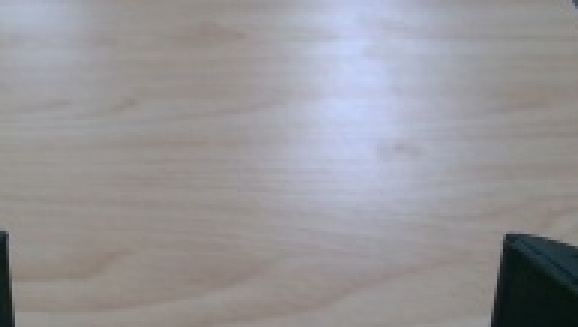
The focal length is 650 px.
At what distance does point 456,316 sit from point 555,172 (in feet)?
0.279

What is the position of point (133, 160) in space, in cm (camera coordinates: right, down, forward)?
(-6.5, -0.1, 26.7)

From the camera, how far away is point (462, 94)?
0.997 ft

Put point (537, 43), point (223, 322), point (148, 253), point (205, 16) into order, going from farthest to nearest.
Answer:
point (205, 16), point (537, 43), point (148, 253), point (223, 322)

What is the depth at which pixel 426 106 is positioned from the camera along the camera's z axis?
297mm

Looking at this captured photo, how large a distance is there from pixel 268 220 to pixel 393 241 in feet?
0.148

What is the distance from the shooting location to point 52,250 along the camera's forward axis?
227 mm

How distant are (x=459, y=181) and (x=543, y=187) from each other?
0.097ft

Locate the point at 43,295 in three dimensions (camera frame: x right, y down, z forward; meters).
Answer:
(-0.084, 0.045, 0.210)

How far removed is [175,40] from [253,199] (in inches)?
5.24

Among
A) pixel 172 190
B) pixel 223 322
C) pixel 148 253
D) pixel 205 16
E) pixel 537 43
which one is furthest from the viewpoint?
pixel 205 16

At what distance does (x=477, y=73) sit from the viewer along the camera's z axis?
316 millimetres

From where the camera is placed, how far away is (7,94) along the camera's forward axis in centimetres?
30.7

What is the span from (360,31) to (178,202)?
15.3 centimetres

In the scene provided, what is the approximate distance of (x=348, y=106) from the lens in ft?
0.977

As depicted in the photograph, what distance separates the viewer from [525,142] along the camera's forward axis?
0.909ft

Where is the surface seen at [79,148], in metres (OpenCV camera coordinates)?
(-0.090, -0.007, 0.273)

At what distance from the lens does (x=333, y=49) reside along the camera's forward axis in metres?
0.337

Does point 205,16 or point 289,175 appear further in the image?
point 205,16

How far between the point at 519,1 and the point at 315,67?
0.407 ft

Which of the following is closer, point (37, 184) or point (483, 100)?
point (37, 184)

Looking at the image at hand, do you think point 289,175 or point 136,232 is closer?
point 136,232

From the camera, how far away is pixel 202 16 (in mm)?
366
